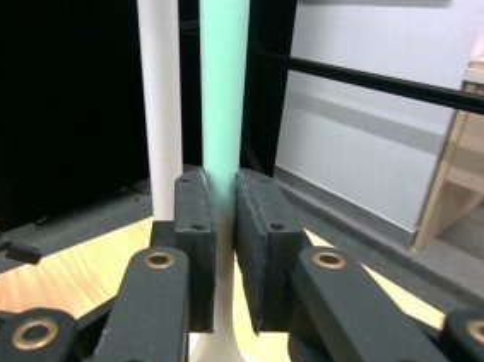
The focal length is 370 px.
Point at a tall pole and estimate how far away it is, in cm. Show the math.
Location: (158, 93)
Edge pixels: (145, 97), (181, 96)
Apparent size = √((181 − 145)² + (97 − 96)²) = 36 px
Real size ≈ 1.8 cm
Depth = focal length × real size ÷ apparent size = 370 × 1.8 ÷ 36 = 18.5 cm
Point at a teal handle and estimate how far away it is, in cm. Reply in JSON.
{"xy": [224, 75], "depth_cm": 8.4}
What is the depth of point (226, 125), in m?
0.090
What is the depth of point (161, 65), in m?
0.179
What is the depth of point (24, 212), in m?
1.547
